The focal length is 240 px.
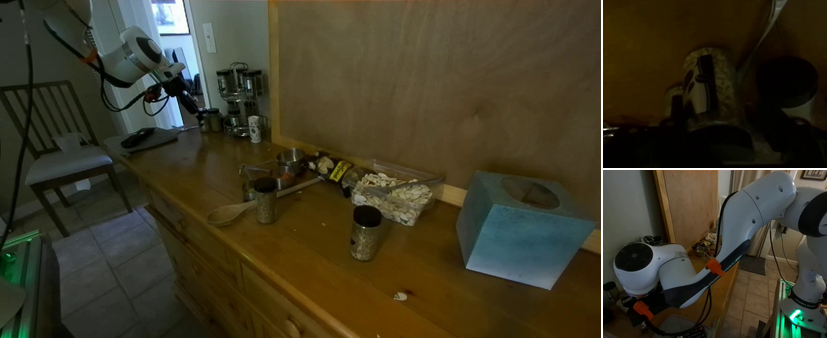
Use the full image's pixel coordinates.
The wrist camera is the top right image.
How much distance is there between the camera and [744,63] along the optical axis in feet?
0.704

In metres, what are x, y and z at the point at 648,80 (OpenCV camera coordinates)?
(-0.063, -0.003, 0.218)

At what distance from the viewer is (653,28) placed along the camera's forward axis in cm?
17.5

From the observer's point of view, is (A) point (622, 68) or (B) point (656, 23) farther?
(A) point (622, 68)

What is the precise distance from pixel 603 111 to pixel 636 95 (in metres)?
0.049

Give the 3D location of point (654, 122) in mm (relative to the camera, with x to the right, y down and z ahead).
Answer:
(-70, 45, 269)

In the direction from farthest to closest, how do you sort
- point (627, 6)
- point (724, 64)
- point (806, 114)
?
1. point (806, 114)
2. point (724, 64)
3. point (627, 6)

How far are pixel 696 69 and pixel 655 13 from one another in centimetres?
5.1

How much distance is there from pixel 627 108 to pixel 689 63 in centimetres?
10.3

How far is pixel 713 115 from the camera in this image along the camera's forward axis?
152 millimetres

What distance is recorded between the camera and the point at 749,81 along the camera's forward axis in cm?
23.3

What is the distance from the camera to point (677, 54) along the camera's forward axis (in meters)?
0.197

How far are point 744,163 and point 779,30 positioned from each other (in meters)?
0.122

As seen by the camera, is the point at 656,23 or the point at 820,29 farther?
the point at 820,29

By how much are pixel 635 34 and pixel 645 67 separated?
1.47 inches

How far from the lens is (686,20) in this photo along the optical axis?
0.173 meters

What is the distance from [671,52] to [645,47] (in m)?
0.022

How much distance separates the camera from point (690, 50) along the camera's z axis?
0.643ft

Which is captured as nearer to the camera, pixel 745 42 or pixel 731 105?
pixel 731 105

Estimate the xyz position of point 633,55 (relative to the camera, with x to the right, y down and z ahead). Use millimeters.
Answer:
(-69, -24, 193)

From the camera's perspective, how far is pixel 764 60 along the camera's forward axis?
214mm

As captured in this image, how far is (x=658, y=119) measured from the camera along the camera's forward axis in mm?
266

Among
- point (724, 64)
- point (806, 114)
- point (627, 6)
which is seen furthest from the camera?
point (806, 114)
